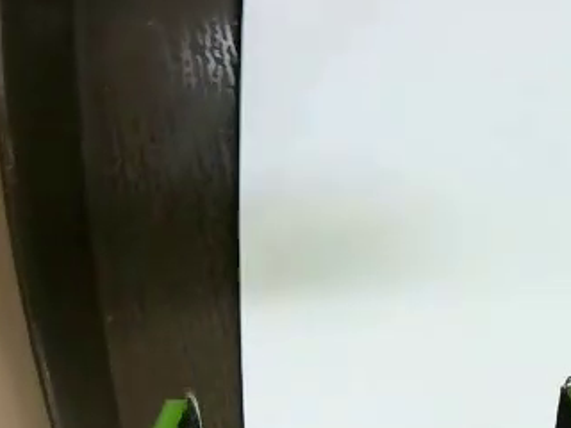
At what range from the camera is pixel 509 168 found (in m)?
0.209

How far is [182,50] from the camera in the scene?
0.168m

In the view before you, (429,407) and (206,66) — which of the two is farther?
(429,407)

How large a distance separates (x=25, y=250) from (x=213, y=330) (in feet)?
0.218

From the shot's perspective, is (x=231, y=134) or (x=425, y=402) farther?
(x=425, y=402)

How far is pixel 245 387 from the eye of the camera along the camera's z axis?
21.1 cm

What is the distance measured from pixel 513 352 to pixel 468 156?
91 mm

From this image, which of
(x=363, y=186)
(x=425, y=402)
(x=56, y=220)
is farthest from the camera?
(x=425, y=402)

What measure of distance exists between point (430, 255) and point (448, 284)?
0.60 inches

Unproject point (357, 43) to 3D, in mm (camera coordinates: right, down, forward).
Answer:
(20, -48, 177)

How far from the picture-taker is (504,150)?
206 mm

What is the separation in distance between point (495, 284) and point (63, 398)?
0.153 metres

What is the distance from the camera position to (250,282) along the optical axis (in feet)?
0.644

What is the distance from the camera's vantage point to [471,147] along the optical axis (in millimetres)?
202

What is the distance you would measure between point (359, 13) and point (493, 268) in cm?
10.5

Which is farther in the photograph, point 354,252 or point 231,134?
point 354,252

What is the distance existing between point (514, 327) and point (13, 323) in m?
0.181

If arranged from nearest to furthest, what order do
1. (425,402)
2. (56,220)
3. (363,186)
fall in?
1. (56,220)
2. (363,186)
3. (425,402)

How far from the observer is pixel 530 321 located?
24.0 cm

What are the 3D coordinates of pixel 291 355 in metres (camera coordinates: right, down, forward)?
(0.002, 0.047, 0.211)

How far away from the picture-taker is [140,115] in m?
0.173

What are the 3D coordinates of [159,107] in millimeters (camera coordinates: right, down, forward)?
(-35, -29, 173)

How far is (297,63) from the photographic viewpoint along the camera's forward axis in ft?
0.573
